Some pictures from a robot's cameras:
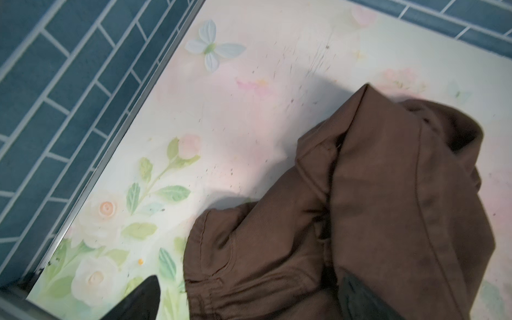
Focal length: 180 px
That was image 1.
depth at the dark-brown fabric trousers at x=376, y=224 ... 9 inches
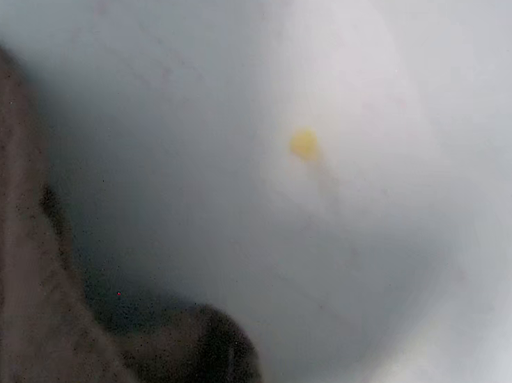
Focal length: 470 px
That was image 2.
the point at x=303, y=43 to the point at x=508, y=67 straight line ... 1 inch
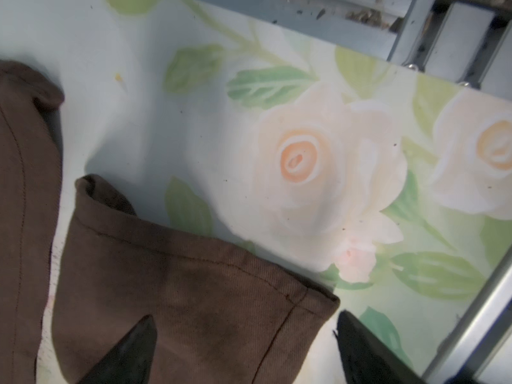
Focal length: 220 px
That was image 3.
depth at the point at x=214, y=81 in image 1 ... 14 inches
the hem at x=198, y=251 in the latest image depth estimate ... 5 inches
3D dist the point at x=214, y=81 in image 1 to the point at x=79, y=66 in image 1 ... 8 inches
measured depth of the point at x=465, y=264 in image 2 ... 3 inches
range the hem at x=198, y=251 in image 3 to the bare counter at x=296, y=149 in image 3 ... 3 inches
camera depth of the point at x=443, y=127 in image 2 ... 3 inches
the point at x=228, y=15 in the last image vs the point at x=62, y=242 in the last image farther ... the point at x=62, y=242 in the last image
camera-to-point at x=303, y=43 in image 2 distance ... 3 inches
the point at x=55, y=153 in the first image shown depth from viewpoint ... 11 inches
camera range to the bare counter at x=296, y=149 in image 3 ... 5 inches
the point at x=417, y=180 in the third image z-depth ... 5 inches
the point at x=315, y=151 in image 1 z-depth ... 10 inches
